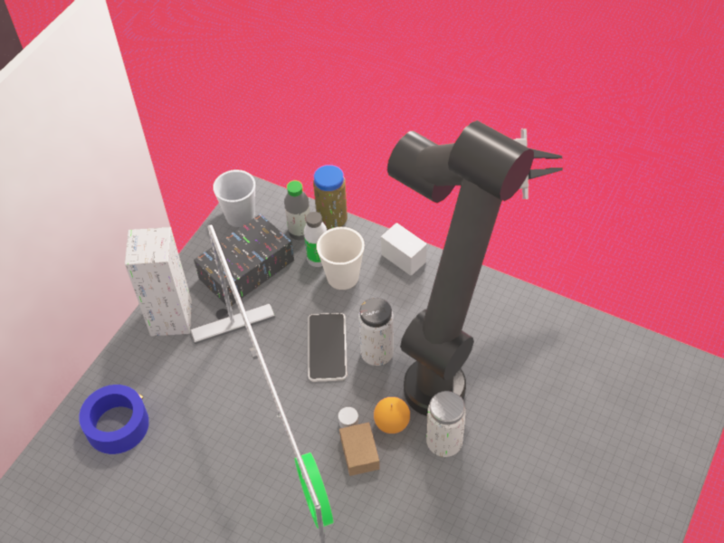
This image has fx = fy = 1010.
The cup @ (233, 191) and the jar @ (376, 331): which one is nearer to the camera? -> The jar
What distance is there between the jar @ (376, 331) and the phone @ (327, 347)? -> 15 cm
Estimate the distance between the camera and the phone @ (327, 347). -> 189 cm
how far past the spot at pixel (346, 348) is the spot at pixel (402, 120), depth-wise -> 135 cm
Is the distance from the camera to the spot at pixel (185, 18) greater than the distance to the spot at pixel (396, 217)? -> Yes
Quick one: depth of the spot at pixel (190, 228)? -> 300 cm
